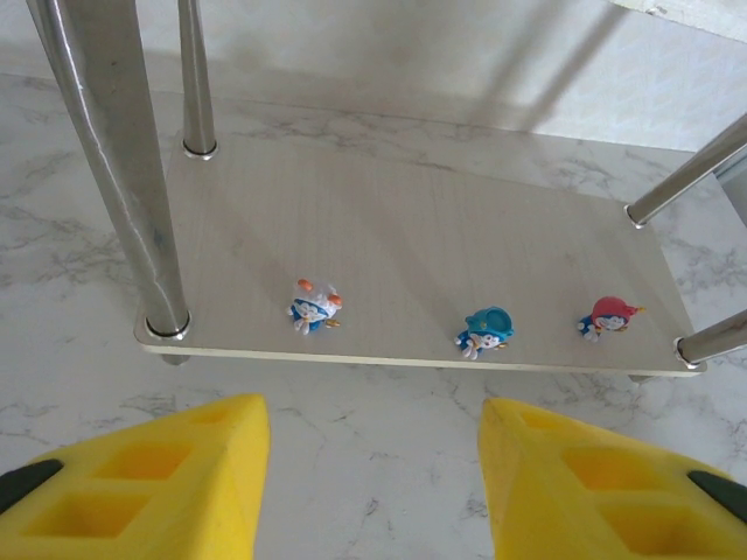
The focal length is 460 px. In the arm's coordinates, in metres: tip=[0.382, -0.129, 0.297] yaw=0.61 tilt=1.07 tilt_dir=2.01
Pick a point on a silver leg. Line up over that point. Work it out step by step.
Silver leg: at (89, 35)
Where the gripper would land: (261, 507)
Offset right in the image ≈ -0.082 m
Offset up in the image ≈ 0.095 m
Image right, in the arm's axes = (cos(yaw), sin(yaw)) = (cos(0.61), sin(0.61)) = (0.820, 0.573)
Image up, in the arm's axes = (-sin(yaw), cos(yaw)) = (-0.573, 0.820)
Move = offset right * image right + offset up * image up = -0.082 * (0.820, 0.573) + 0.095 * (-0.573, 0.820) = (-0.122, 0.031) m
Target = tip + move = (0.382, -0.129) + (-0.122, 0.031) = (0.260, -0.098) m
Length of the move = sqrt((-0.122)^2 + 0.031^2) = 0.126 m
Already lined up (within 0.02 m)? 0.126 >= 0.02, so no
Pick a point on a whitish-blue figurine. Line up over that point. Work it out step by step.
Whitish-blue figurine: at (488, 327)
Where the gripper would land: (261, 507)
Offset right in the image ≈ 0.137 m
Offset up in the image ≈ 0.116 m
Image right, in the arm's axes = (cos(yaw), sin(yaw)) = (cos(0.61), sin(0.61)) = (0.820, 0.573)
Image up, in the arm's axes = (-sin(yaw), cos(yaw)) = (-0.573, 0.820)
Move = offset right * image right + offset up * image up = 0.137 * (0.820, 0.573) + 0.116 * (-0.573, 0.820) = (0.046, 0.174) m
Target = tip + move = (0.382, -0.129) + (0.046, 0.174) = (0.428, 0.045) m
Length of the move = sqrt(0.046^2 + 0.174^2) = 0.180 m
Already lined up (within 0.02 m)? 0.180 >= 0.02, so no
